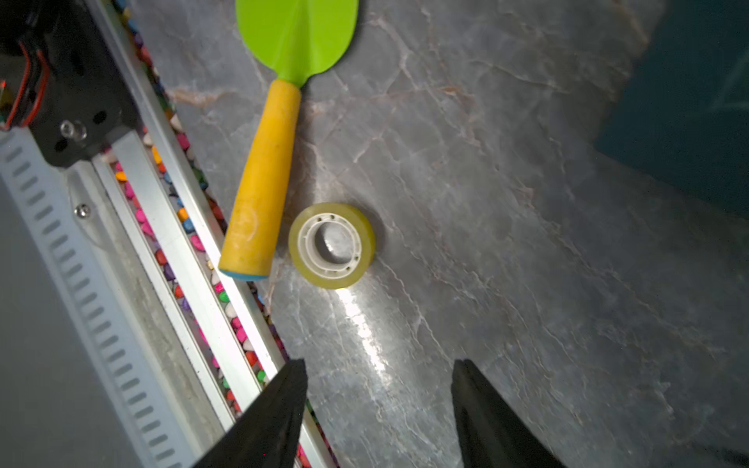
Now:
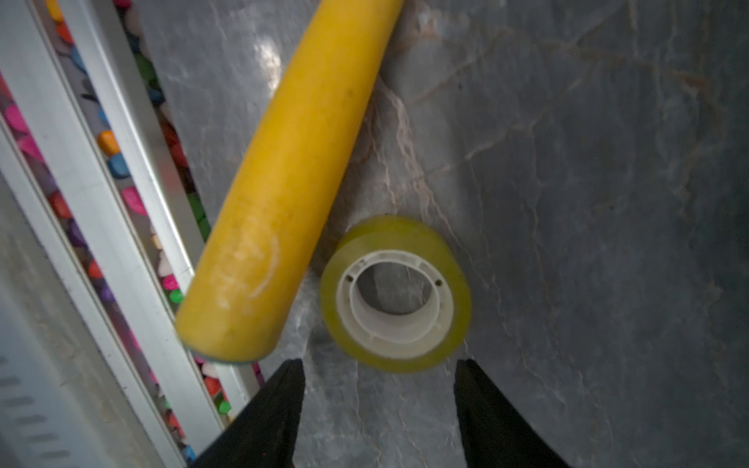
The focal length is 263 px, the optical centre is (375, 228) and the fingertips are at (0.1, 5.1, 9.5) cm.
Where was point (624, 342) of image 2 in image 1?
[491, 241]
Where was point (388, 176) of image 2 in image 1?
[318, 184]
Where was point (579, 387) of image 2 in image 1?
[479, 284]
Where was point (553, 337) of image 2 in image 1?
[445, 251]
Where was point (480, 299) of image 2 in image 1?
[390, 239]
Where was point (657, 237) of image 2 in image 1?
[475, 170]
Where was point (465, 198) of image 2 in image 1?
[361, 182]
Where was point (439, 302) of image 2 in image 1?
[354, 238]
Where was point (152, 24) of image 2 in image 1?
[199, 149]
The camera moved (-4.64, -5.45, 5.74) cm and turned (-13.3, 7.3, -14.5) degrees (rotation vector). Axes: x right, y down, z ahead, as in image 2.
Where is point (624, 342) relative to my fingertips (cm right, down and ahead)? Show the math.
Same point in image 1: (491, 241)
Lens distortion: small
With the camera's turn undone = (491, 241) rotated by (13.3, -7.3, 14.5) degrees = (454, 204)
Shift in x = 454 − 624 = -170 px
Pixels from centre = 454 − 375 = 79 px
Depth = (focal length × move right − pixels from centre × move ahead) ÷ shift = (263 × (-4.64) − 79 × 5.74) ÷ (-170) = (-1220.32 − 453.46) ÷ (-170) = -1673.78 ÷ (-170) = 9.8 cm
Right of the camera ≈ 9.3 cm
Down from the camera ≈ 4.0 cm
Offset = (right, down, depth) − fingertips = (9.3, 4.0, 9.8) − (0.1, 5.1, 9.5) = (9.2, -1.1, 0.3) cm
Between the fingers? no
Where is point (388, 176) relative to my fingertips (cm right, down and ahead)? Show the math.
Same point in image 1: (318, 184)
Lens distortion: small
With the camera's turn undone = (318, 184) rotated by (13.3, -7.3, 14.5) degrees = (299, 96)
Shift in x = 299 − 388 = -89 px
Pixels from centre = 299 − 375 = -76 px
Depth = (focal length × move right − pixels from centre × move ahead) ÷ shift = (263 × (-4.64) − (-76) × 5.74) ÷ (-89) = (-1220.32 − (-436.24)) ÷ (-89) = -784.08 ÷ (-89) = 8.8 cm
Right of the camera = (x − centre x) × depth ÷ focal length = (388 − 375) × 8.8 ÷ 263 = 0.4 cm
Down from the camera = (y − centre y) × depth ÷ focal length = (176 − 228) × 8.8 ÷ 263 = -1.7 cm
Offset = (right, down, depth) − fingertips = (0.4, -1.7, 8.8) − (0.1, 5.1, 9.5) = (0.3, -6.8, -0.7) cm
Between the fingers? no
